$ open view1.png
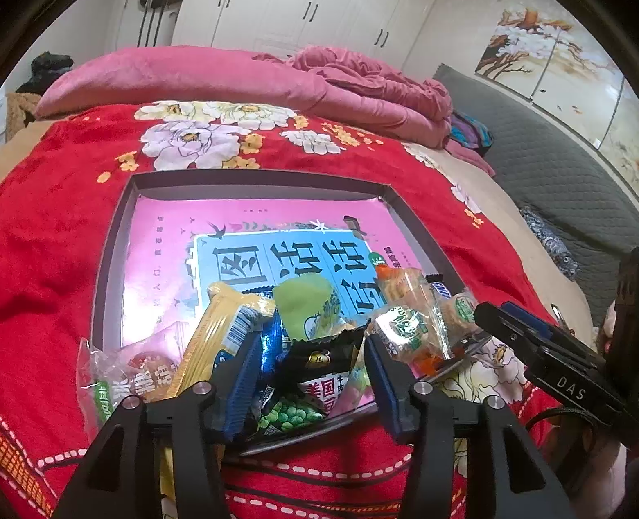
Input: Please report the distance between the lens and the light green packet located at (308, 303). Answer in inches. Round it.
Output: 5
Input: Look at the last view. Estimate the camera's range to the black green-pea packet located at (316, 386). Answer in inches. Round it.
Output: 4
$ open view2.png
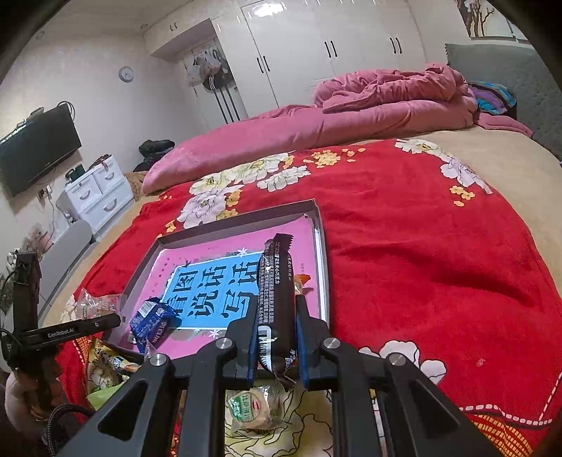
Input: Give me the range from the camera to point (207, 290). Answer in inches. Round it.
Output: 10
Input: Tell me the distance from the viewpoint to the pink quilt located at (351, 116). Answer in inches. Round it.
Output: 21
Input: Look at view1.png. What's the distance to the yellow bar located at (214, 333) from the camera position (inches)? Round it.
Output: 4
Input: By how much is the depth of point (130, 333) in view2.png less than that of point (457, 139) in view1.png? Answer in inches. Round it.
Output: 37
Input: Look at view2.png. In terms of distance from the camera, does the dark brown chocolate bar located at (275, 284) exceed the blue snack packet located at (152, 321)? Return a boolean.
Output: false
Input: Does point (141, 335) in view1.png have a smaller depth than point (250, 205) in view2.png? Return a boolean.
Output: true
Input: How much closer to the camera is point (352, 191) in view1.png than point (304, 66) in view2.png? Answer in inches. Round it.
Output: 59
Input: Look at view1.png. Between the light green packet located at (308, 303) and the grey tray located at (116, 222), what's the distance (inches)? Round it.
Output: 6
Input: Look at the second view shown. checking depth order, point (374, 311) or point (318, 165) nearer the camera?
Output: point (374, 311)
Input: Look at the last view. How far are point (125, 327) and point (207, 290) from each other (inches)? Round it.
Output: 6
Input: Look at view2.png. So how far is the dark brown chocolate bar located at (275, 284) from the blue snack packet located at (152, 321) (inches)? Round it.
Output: 8
